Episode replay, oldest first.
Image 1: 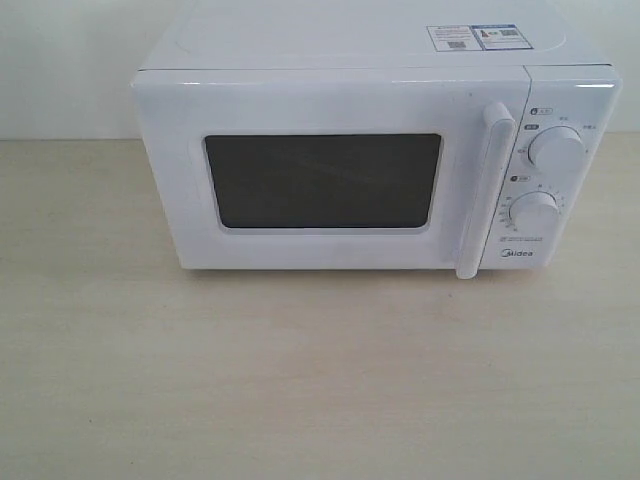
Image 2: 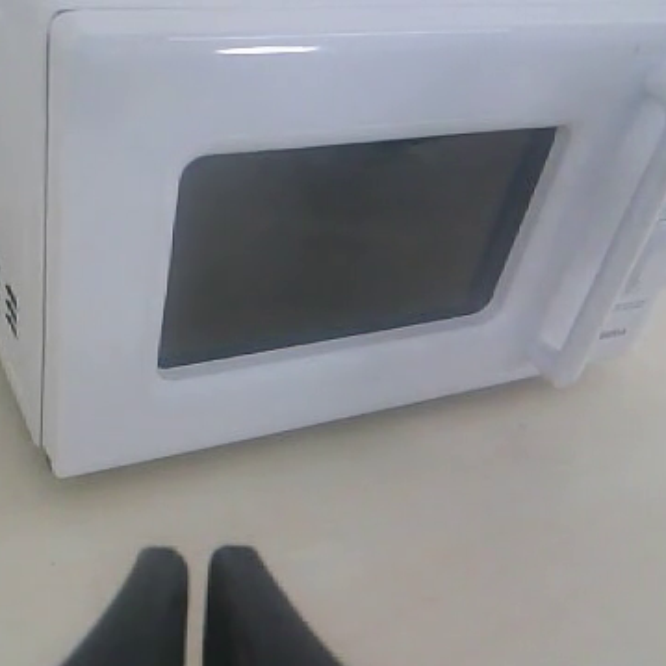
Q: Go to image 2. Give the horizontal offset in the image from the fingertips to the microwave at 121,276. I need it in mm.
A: 43 to the left
